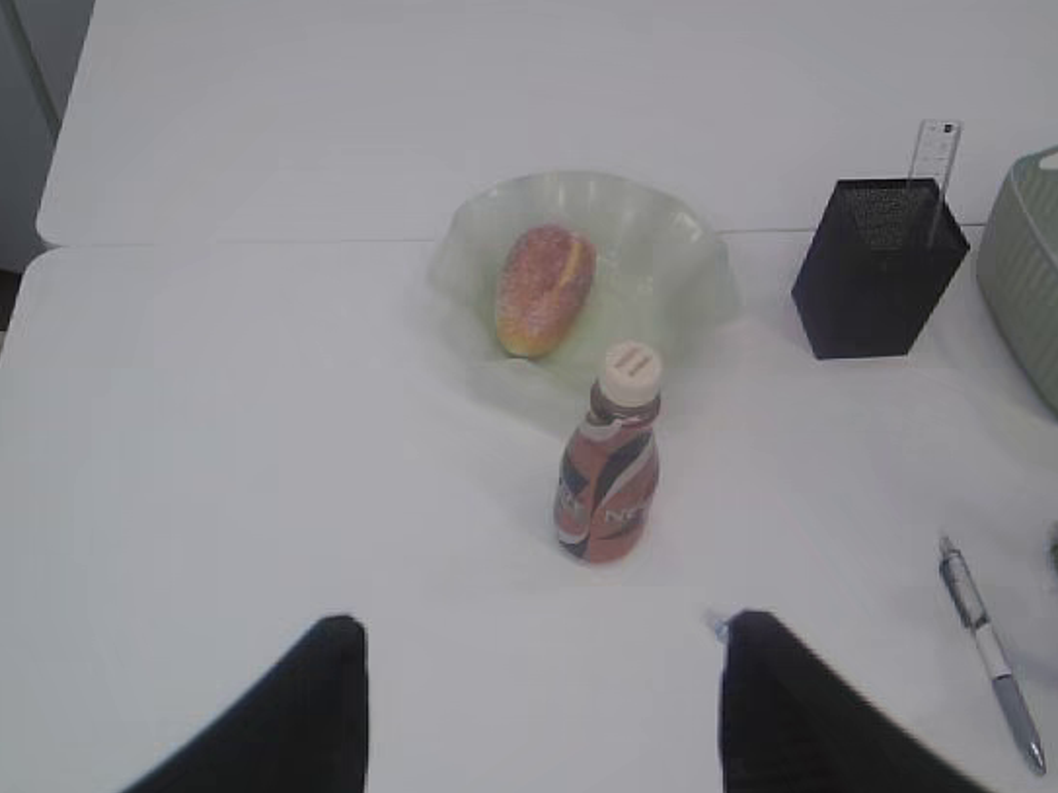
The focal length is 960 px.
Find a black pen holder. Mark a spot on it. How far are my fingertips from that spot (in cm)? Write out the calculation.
Where the fingertips would meet: pixel (547, 683), depth: about 12.0 cm
Black pen holder: pixel (889, 248), depth: about 64.6 cm
Forward = object depth - fingertip depth = 64.6 - 12.0 = 52.6 cm
Right of the fingertips: about 23.9 cm
Down from the fingertips: about -15.4 cm
Distance = sqrt(forward^2 + right^2 + down^2) = sqrt(52.6^2 + 23.9^2 + (-15.4)^2) = 59.8 cm
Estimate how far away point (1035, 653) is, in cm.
57.9
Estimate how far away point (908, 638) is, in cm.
58.0
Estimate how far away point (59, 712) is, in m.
0.529
